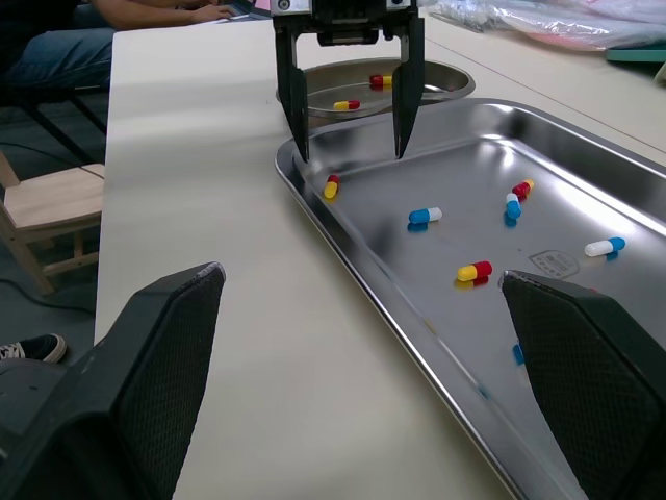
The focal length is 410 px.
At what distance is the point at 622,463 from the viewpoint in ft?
0.201

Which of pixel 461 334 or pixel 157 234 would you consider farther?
pixel 157 234

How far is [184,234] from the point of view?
247mm

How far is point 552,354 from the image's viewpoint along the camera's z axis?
0.080m

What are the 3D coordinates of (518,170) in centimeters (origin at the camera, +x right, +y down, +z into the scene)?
(13.5, -5.9, 29.3)

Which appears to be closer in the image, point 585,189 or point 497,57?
point 585,189

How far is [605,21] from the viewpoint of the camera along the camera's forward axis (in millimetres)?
509

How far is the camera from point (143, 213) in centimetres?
26.1

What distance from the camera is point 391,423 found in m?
0.157

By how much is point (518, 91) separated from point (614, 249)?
282 mm

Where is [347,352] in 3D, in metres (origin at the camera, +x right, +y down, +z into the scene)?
(0.006, 0.045, 0.182)

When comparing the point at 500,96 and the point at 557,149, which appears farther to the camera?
the point at 500,96

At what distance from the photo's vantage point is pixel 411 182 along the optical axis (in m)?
0.282

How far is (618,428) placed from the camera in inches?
2.44

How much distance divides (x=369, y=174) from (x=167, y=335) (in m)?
0.236

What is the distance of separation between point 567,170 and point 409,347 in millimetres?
220

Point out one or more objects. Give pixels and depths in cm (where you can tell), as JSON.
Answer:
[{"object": "wooden chair", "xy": [41, 214], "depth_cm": 104.8}, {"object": "seated person", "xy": [105, 30]}]

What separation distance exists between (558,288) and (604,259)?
174 mm
